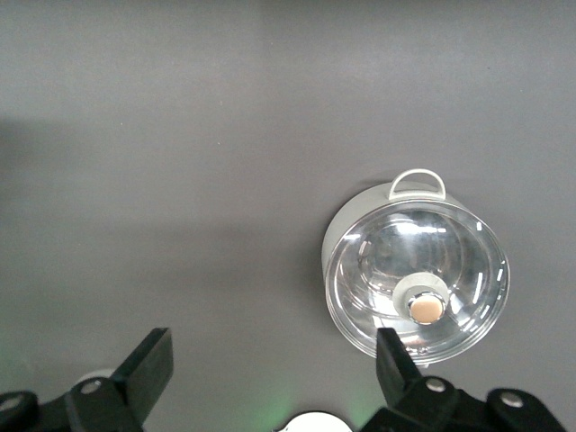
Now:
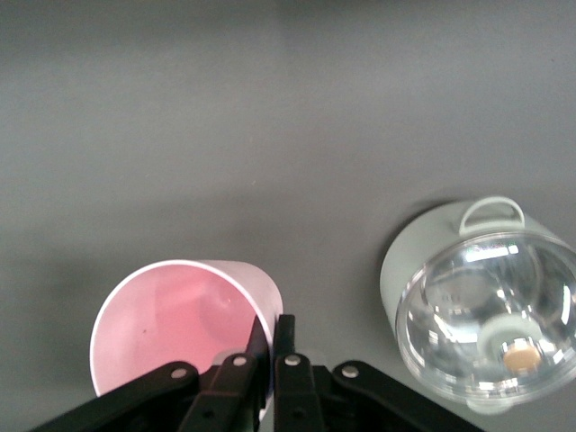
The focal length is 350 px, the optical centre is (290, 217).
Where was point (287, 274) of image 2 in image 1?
[239, 234]
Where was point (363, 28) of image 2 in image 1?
[330, 16]
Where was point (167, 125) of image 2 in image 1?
[147, 79]
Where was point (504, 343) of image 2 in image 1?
[413, 297]
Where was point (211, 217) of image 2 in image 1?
[175, 170]
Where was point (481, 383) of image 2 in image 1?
hidden
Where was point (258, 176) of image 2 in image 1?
[224, 138]
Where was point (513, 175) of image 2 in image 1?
[450, 165]
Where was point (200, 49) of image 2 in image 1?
[186, 13]
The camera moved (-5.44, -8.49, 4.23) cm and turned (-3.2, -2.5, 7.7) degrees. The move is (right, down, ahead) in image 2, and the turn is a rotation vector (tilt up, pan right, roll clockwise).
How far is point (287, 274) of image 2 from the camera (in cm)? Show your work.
Match in image 1: (239, 234)
Lens distortion: small
Corrected for the turn = (239, 234) rotated by (3.2, 2.5, -7.7) degrees = (256, 220)
Parallax in y = 220 - 274 = -54 px
Pixels from centre = 220 - 217 = 3 px
Depth = (focal length * move down - pixels from centre * move ahead) / parallax = (350 * (-8.49) - 3 * 4.23) / (-54) = (-2971.5 - 12.69) / (-54) = -2984.19 / (-54) = 55.3 cm
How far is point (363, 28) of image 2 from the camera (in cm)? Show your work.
Match in image 1: (330, 16)
Lens distortion: small
Corrected for the turn = (330, 16) rotated by (3.2, 2.5, -7.7) degrees = (317, -17)
Parallax in x = 317 - 363 = -46 px
Pixels from centre = 317 - 290 = 27 px
Depth = (focal length * move right - pixels from centre * move ahead) / parallax = (350 * (-5.44) - 27 * 4.23) / (-46) = (-1904 - 114.21) / (-46) = -2018.21 / (-46) = 43.9 cm
